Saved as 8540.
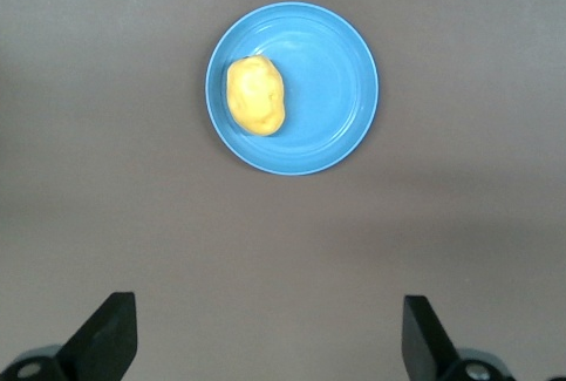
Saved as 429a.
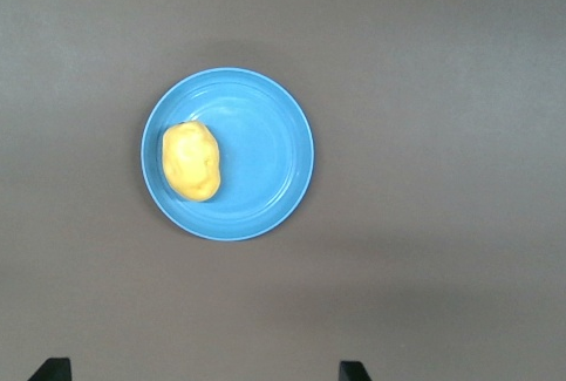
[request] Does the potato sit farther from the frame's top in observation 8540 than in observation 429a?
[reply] No
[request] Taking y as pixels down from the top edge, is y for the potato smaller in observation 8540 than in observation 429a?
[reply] Yes
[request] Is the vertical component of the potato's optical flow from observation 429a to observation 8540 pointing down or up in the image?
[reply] Up
